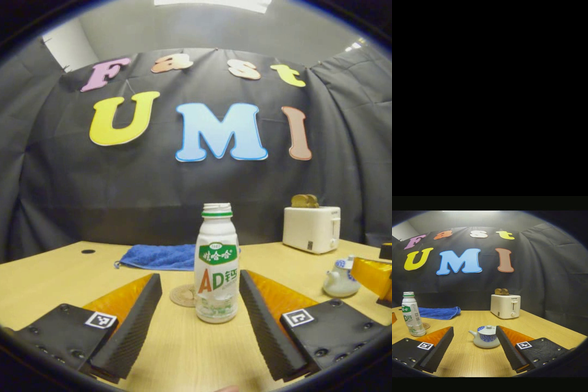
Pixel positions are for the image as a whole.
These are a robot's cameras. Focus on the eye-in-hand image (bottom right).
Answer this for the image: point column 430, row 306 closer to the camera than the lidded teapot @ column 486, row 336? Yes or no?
no

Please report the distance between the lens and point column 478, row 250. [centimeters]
66.4 centimeters

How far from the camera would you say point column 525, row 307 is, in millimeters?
706 millimeters

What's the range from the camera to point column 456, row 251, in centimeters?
62.7 centimeters

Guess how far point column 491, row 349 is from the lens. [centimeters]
19.6 centimeters

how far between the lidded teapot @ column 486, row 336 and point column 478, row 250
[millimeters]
729 millimeters

